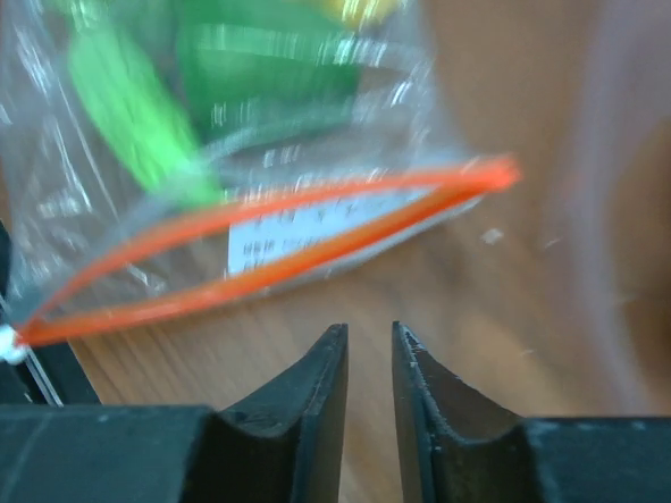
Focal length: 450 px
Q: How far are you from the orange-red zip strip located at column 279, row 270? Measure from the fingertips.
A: 8.8 centimeters.
